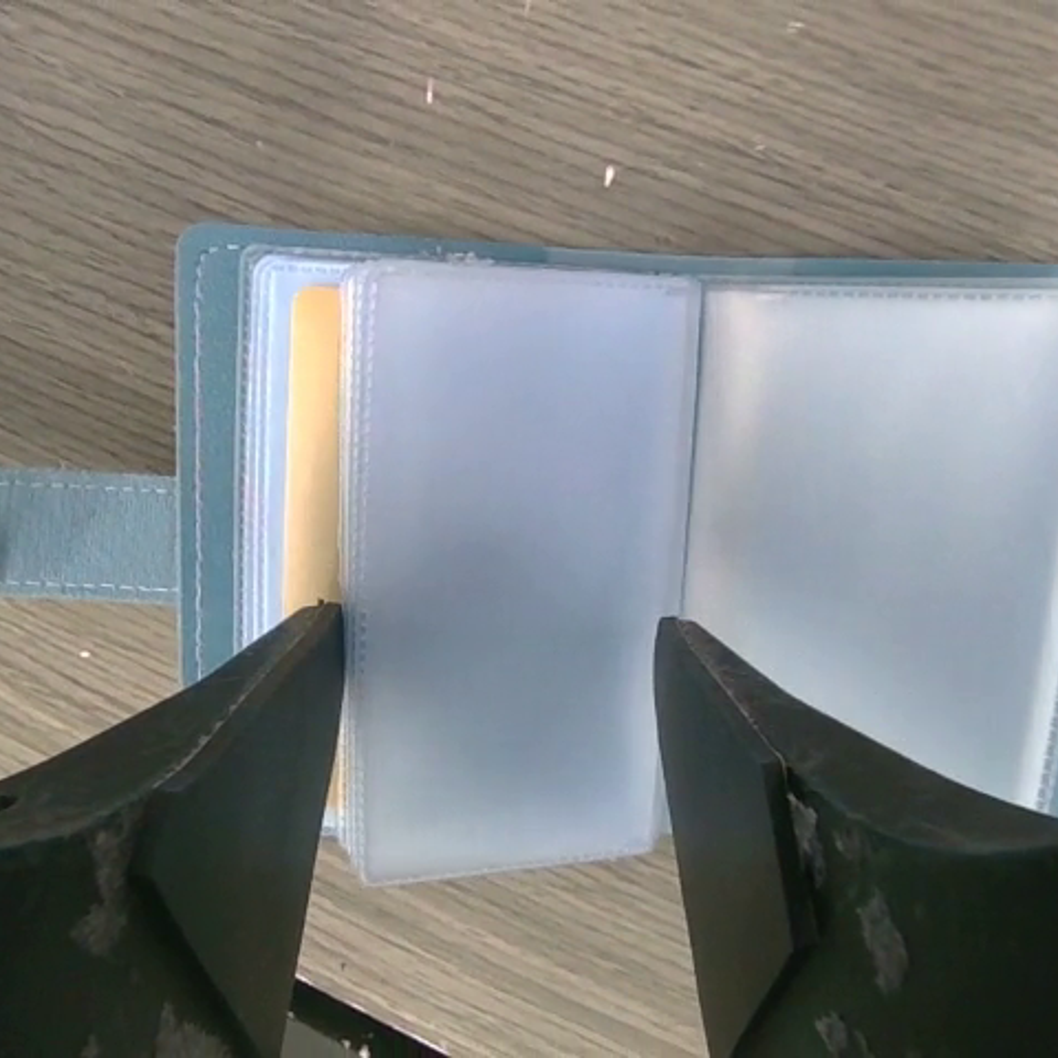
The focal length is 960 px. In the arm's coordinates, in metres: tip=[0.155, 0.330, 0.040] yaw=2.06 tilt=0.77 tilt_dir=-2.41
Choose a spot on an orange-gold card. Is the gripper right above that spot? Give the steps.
Orange-gold card: pixel (314, 441)
Spot straight below the gripper: (491, 639)
Offset right in the picture ~ -0.026 m
Offset up in the picture ~ 0.030 m
Picture right, in the arm's axes = (cos(yaw), sin(yaw)) = (cos(2.06), sin(2.06)) = (-0.470, 0.883)
Picture up, in the arm's axes = (-sin(yaw), cos(yaw)) = (-0.883, -0.470)
Move = offset right * picture right + offset up * picture up = -0.026 * (-0.470, 0.883) + 0.030 * (-0.883, -0.470) = (-0.014, -0.037) m
Goal = tip + move = (0.155, 0.330) + (-0.014, -0.037) = (0.141, 0.293) m
Distance to move = sqrt((-0.014)**2 + (-0.037)**2) = 0.040 m
Lined up (within 0.02 m)? 0.040 >= 0.02, so no
